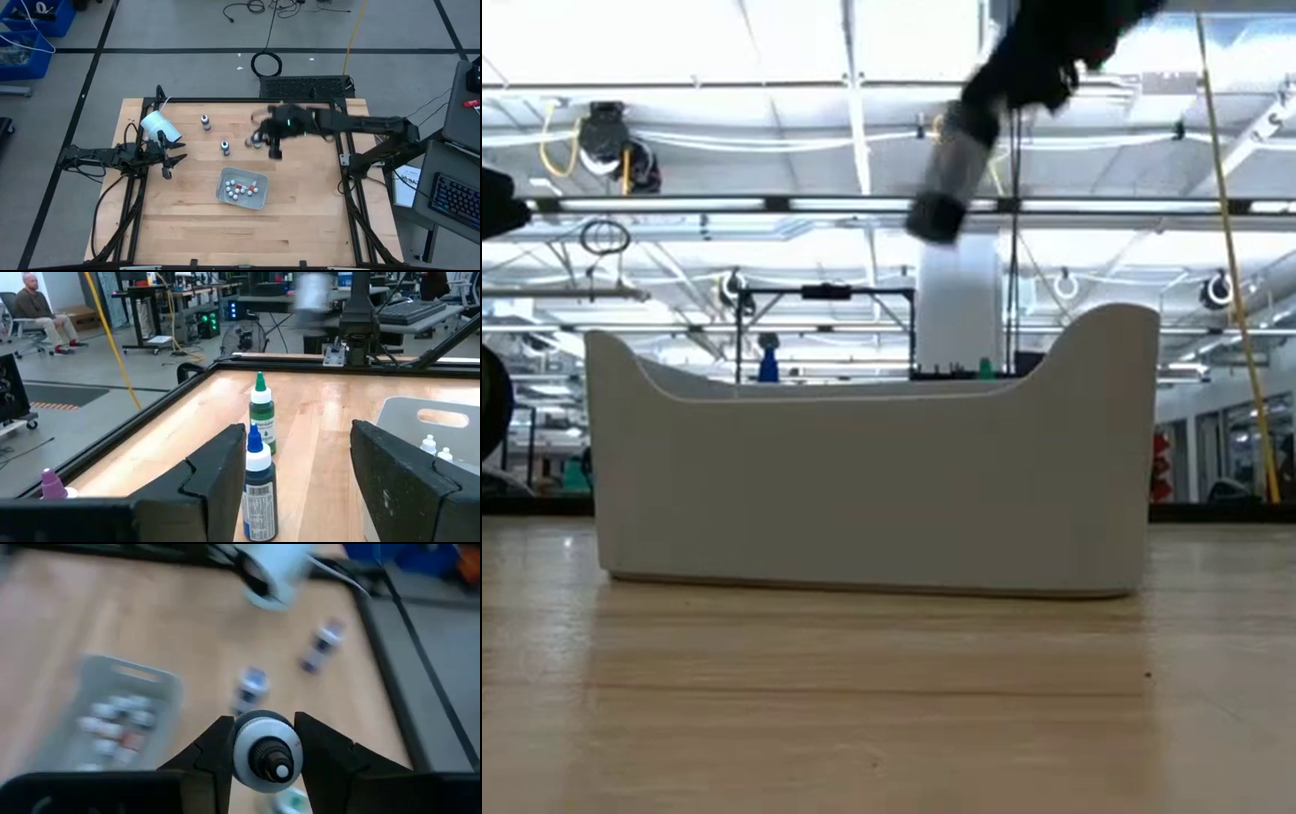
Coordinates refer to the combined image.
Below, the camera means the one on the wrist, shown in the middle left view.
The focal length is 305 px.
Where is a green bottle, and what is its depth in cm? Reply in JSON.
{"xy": [261, 411], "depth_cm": 40.9}
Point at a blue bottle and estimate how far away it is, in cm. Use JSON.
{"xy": [260, 485], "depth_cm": 27.5}
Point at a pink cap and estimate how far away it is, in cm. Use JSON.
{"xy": [52, 484], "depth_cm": 22.3}
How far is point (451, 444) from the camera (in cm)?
40.8
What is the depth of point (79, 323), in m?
5.361
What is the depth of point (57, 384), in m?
3.421
